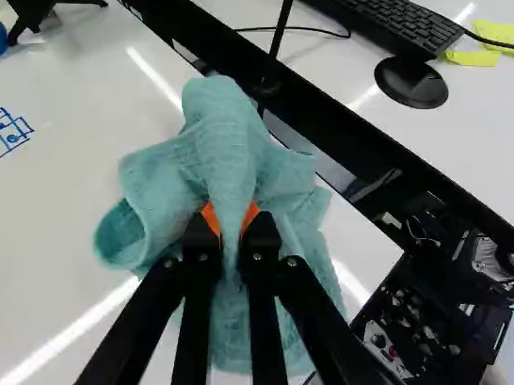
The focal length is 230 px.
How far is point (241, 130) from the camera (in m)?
0.164
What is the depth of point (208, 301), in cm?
10.4
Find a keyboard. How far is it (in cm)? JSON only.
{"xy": [408, 29], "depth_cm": 28.2}
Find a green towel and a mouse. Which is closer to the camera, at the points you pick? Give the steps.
Green towel: at (224, 161), depth ≈ 15.9 cm
Mouse: at (408, 79), depth ≈ 28.1 cm
Depths: 15.9 < 28.1
Answer: green towel
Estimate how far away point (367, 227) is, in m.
0.206
